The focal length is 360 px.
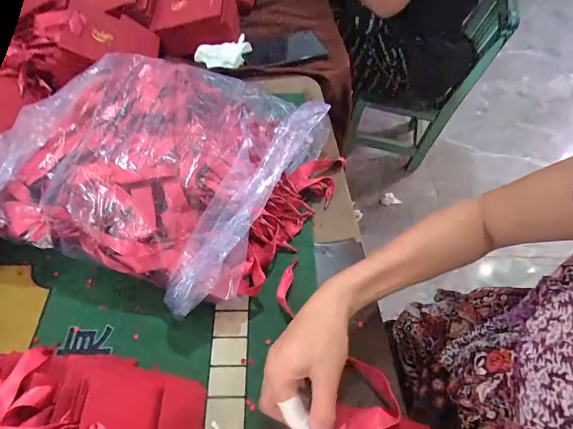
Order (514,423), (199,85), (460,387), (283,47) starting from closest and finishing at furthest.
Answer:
(514,423), (460,387), (199,85), (283,47)

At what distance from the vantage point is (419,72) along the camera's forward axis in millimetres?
922

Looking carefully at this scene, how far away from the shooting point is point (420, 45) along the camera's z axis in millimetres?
860

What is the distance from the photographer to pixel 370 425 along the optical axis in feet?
1.134

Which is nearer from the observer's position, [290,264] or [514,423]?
[514,423]

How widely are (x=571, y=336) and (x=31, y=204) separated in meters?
0.541

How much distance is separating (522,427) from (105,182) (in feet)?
1.444

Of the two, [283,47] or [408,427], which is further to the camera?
[283,47]

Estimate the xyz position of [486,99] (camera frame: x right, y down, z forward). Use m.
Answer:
(0.766, -0.439, 1.411)

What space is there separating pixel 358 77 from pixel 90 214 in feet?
2.389

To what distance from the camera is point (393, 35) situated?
0.918 meters

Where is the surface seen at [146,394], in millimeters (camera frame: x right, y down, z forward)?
(-128, 165, 332)

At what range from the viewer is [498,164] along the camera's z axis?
1.185 metres

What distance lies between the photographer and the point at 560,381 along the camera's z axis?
0.264 metres

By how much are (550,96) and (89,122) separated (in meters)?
1.673

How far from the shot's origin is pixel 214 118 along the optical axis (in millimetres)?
484

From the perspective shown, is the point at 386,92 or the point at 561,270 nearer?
the point at 561,270

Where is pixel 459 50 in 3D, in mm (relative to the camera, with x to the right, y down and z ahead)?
(416, -397, 887)

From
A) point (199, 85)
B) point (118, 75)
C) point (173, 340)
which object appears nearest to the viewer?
point (173, 340)

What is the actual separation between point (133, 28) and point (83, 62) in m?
0.148

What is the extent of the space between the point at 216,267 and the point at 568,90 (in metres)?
1.689

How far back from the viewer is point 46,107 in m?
0.417

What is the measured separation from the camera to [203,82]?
0.543 m
